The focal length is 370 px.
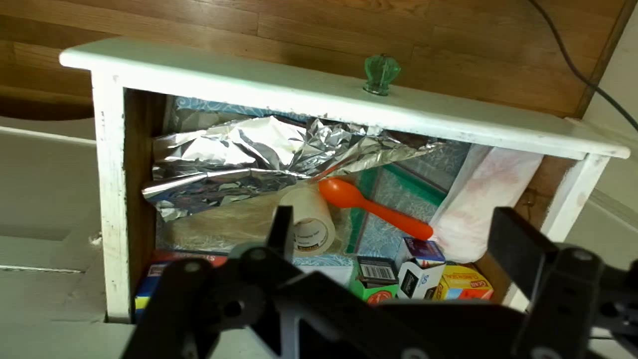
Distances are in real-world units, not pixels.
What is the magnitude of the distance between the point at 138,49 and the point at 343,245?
11.49 inches

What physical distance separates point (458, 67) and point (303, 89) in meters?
0.924

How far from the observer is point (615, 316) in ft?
0.372

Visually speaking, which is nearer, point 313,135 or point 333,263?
point 313,135

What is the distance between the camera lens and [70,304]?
350mm

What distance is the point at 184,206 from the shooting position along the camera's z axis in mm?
369

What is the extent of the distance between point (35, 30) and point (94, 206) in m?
0.708

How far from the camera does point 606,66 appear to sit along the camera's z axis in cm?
111.8

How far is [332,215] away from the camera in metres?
0.422

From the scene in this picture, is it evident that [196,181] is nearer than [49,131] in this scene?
Yes

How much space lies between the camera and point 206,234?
412mm

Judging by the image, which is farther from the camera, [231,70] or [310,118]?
[310,118]

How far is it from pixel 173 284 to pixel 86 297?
13.10 inches

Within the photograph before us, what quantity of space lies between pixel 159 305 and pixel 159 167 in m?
0.295

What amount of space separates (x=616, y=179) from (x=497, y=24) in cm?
51.4

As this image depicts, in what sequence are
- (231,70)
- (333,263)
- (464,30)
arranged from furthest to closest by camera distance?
(464,30) → (333,263) → (231,70)

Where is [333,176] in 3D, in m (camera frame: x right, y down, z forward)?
(0.012, -0.005, 0.387)

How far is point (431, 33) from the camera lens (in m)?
1.019

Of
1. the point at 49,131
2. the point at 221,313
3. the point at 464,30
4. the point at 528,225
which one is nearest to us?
the point at 221,313

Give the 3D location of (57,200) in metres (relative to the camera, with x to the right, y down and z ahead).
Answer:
(-0.359, 0.027, 0.497)

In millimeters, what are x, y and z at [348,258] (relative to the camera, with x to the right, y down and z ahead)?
(33, 95, 452)

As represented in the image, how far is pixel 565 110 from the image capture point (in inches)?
46.08

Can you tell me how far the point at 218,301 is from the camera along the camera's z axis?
0.109 m
